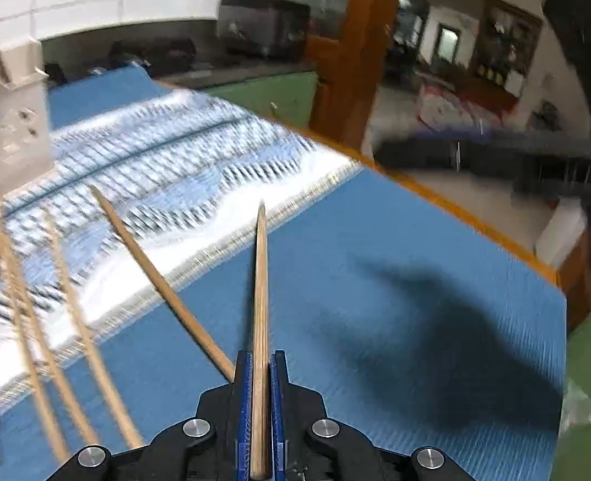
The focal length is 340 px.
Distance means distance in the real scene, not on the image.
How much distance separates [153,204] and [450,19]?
5.441m

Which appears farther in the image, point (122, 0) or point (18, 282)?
point (122, 0)

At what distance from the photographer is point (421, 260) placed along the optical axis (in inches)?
11.09

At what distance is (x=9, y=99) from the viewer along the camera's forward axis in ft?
0.644

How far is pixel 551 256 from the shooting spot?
175.4cm

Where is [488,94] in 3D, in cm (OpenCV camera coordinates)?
(262.1, -200.8, 372.8)

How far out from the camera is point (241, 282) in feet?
0.732

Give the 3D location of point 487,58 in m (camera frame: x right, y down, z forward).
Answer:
(2.754, -2.624, 3.745)

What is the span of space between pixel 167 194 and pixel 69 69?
89.7cm

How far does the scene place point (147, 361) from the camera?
16.3 cm

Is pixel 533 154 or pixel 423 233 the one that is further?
pixel 423 233

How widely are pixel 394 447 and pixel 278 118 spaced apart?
1.095 meters

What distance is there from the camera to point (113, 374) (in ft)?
0.497

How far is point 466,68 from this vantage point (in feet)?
13.154

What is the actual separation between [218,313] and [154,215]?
0.361ft

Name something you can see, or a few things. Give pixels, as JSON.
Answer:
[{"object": "wooden chopstick", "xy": [259, 304]}]

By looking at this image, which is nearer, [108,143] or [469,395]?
[469,395]

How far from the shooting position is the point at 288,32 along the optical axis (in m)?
0.996
